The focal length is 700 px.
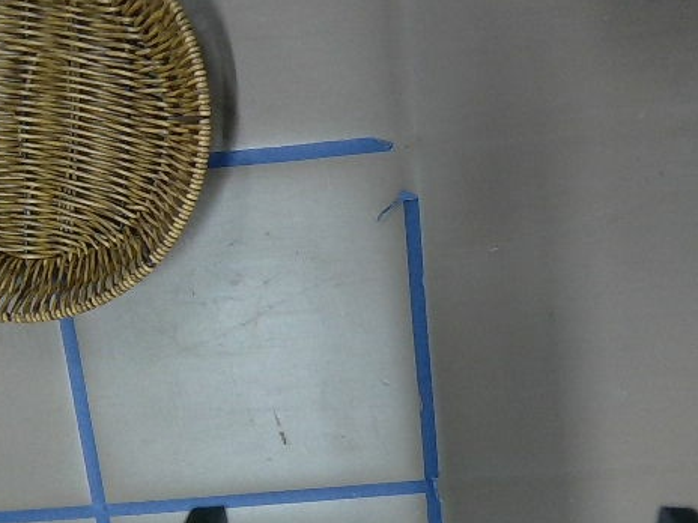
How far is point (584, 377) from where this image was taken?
47.4cm

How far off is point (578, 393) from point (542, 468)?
61 mm

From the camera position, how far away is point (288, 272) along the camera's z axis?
470 mm

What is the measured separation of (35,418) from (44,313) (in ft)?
0.335

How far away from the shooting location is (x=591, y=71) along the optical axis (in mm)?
433

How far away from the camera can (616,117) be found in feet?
1.437

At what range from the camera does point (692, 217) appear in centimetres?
44.7

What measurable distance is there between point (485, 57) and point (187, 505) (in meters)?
0.371

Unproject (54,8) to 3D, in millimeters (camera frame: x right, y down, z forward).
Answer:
(-179, -154, 442)

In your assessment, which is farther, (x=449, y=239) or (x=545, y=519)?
(x=545, y=519)

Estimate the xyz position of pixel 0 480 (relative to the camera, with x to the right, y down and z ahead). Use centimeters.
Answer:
(-25.3, 15.9, 51.3)

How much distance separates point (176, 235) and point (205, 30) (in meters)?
0.127

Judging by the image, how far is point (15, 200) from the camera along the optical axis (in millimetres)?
465

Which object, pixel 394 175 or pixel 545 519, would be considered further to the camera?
pixel 545 519

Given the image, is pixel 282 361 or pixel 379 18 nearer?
pixel 379 18

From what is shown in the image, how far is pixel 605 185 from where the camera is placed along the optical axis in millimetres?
447

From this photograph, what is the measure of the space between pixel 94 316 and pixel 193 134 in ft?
0.492

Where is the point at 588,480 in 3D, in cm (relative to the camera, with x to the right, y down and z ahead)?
(17.2, 15.7, 48.9)

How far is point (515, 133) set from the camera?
0.444 meters

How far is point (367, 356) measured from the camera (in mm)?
479

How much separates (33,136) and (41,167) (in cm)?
2.0
